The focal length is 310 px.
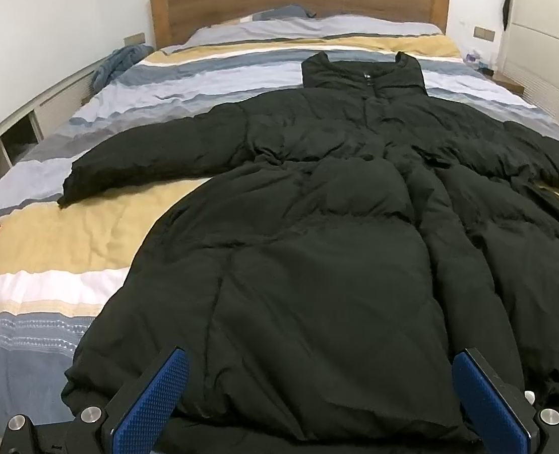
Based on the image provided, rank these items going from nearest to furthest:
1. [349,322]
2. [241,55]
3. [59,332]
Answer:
1. [349,322]
2. [59,332]
3. [241,55]

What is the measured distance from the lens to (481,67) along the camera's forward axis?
4.834ft

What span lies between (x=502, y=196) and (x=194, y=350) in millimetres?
315

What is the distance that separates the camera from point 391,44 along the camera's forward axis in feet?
4.286

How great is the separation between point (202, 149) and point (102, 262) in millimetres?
223

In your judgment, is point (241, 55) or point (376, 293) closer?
point (376, 293)

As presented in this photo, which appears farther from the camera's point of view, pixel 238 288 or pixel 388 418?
pixel 238 288

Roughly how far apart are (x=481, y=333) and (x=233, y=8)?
2.041 metres

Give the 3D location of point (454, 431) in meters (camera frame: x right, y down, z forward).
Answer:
(0.095, 0.113, 0.125)

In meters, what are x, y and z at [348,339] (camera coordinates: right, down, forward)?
(0.038, 0.064, 0.165)

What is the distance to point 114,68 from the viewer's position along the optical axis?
5.092 feet

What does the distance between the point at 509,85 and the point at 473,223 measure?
185.0 centimetres

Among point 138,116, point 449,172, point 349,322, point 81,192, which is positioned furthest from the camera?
point 138,116

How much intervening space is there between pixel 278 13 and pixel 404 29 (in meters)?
0.710

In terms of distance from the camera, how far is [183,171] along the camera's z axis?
453mm

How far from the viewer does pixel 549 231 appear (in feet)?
0.770

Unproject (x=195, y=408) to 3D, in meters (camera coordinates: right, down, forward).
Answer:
(-0.051, 0.101, 0.152)

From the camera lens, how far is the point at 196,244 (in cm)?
27.1

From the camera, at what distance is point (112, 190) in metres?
0.468

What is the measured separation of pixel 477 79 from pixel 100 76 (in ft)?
6.527

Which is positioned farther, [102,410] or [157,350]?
[157,350]

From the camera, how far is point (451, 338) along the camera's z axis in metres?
0.163

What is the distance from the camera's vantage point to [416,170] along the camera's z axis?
0.319 meters
